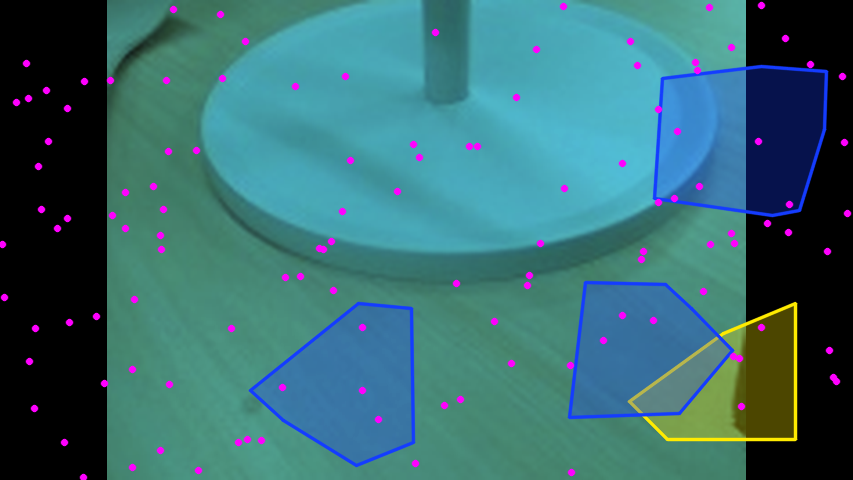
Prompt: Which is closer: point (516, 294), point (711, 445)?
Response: Point (711, 445)

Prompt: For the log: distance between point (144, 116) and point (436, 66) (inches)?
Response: 5.4 inches

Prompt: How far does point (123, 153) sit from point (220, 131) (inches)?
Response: 1.9 inches

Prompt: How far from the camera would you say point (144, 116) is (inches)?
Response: 13.8 inches

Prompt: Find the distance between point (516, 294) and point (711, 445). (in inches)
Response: 2.8 inches

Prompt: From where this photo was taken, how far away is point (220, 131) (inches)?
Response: 12.4 inches

